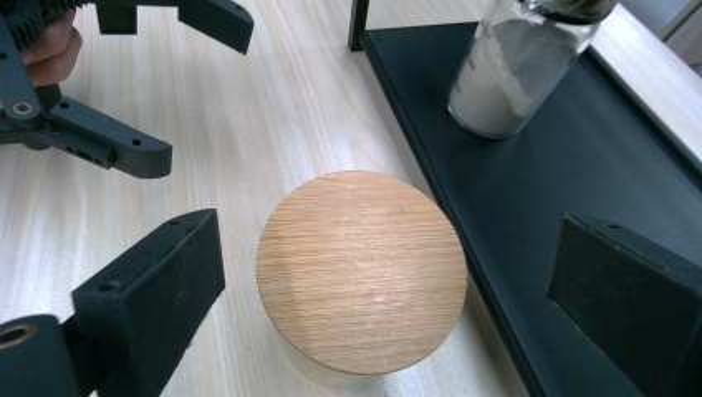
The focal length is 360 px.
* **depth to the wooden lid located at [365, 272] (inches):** 7.8
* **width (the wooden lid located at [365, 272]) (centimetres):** 11.3
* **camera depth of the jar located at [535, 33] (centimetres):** 27.5
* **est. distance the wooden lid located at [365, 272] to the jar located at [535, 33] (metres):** 0.228
